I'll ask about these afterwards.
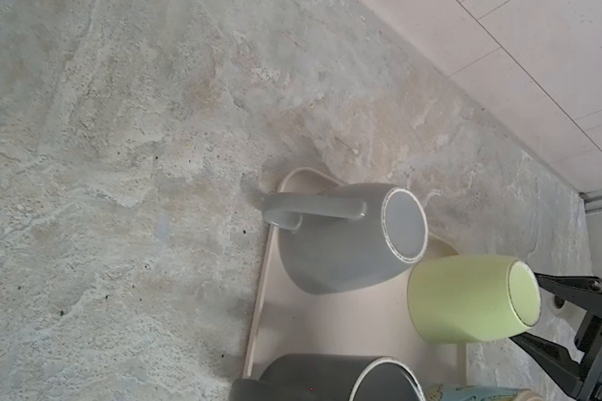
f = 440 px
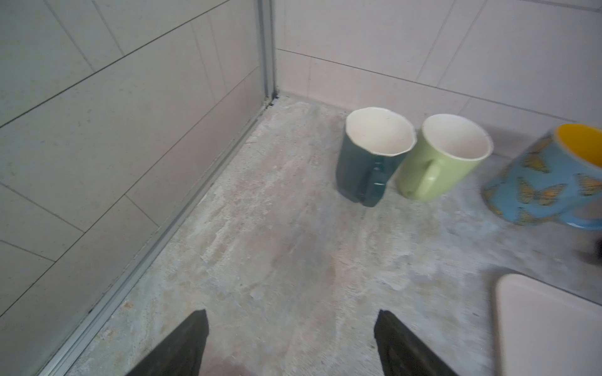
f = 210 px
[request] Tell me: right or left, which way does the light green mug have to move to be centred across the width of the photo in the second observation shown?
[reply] left
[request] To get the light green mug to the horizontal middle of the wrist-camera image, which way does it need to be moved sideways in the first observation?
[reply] left
